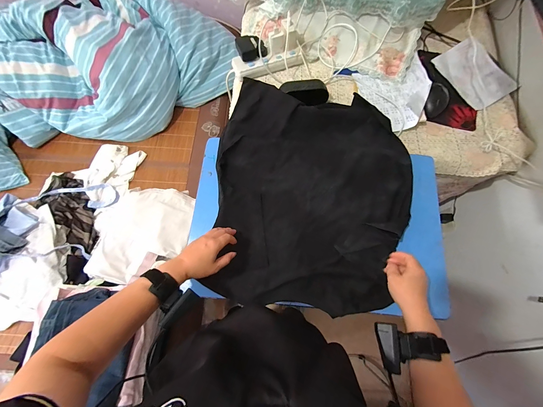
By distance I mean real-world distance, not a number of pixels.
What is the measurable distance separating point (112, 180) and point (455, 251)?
138.2 centimetres

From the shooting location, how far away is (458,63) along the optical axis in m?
0.738

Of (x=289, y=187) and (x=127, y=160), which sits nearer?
(x=289, y=187)

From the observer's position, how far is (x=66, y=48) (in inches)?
33.66

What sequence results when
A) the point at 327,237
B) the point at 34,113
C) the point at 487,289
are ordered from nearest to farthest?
the point at 327,237 < the point at 487,289 < the point at 34,113

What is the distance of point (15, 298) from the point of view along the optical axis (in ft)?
2.689

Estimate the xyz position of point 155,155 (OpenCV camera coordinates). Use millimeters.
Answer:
(-495, -206, 1021)

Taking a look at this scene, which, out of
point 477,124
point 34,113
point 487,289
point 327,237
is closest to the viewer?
point 327,237

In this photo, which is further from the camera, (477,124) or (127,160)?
(127,160)

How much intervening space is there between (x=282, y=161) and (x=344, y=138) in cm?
17.8

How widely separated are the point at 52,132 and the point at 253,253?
1.086m

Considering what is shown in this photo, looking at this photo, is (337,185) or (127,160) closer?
(337,185)

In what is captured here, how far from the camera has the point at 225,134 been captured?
2.091 feet

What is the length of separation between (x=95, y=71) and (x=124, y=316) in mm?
904

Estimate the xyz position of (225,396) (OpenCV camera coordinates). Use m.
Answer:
(-0.035, 0.146, 0.182)

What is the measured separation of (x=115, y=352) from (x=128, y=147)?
3.019 ft

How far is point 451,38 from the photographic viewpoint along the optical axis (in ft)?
2.555

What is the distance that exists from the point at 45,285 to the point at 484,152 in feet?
4.756

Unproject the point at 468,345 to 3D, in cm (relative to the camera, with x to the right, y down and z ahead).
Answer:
(67.7, 48.9, 82.4)

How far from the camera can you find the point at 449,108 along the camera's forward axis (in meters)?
0.700

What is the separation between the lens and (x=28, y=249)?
2.726 feet

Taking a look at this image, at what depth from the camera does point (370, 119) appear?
0.656 m

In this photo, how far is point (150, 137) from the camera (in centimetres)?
103.7
